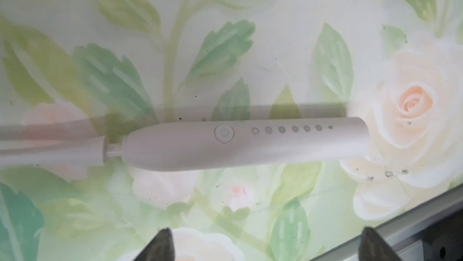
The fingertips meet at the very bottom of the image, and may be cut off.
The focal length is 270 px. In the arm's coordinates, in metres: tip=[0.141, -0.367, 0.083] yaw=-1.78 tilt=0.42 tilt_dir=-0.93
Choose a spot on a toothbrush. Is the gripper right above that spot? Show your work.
Toothbrush: pixel (243, 143)
Where the gripper would land: (235, 160)
Offset right in the image ≈ 0.001 m
Offset up in the image ≈ 0.018 m
Image right, in the arm's axes = (cos(yaw), sin(yaw)) = (cos(-1.78), sin(-1.78)) = (-0.208, -0.978)
Image up, in the arm's axes = (-sin(yaw), cos(yaw)) = (0.978, -0.208)
Move = offset right × image right + offset up × image up = 0.001 × (-0.208, -0.978) + 0.018 × (0.978, -0.208) = (0.017, -0.005) m
New position = tip + move = (0.141, -0.367) + (0.017, -0.005) = (0.158, -0.372) m
Length of the move = √(0.017² + (-0.005)²) = 0.018 m
Lined up (within 0.02 m)? 0.018 < 0.02, so yes
